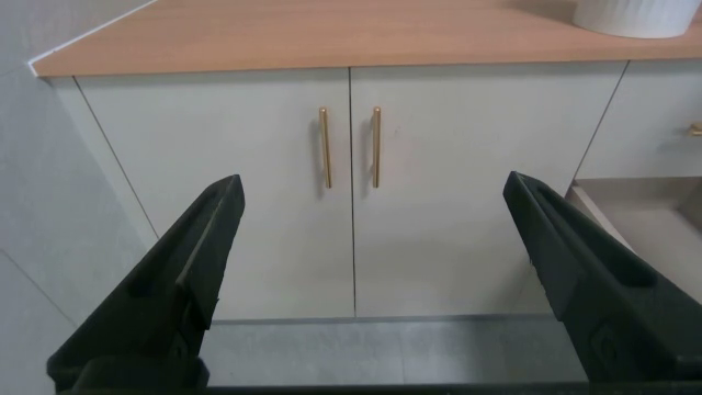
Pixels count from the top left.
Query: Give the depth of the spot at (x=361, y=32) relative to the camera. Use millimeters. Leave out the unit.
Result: 595
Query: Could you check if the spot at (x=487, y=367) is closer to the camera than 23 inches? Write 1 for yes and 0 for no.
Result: 0
